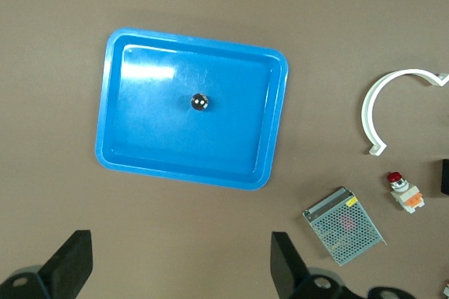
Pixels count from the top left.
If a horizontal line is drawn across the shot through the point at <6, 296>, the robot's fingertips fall above it.
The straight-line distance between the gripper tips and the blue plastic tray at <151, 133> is 17 inches.
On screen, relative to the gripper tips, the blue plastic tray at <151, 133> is higher.
